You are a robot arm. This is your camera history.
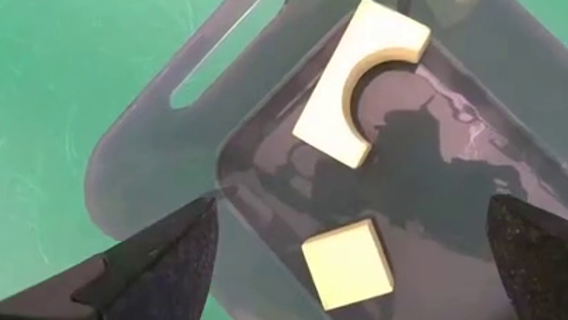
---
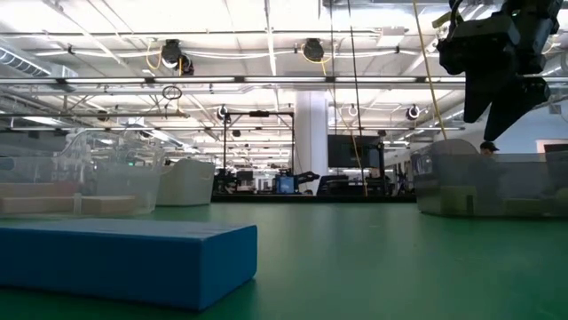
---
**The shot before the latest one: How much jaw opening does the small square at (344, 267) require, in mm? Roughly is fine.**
approximately 33 mm

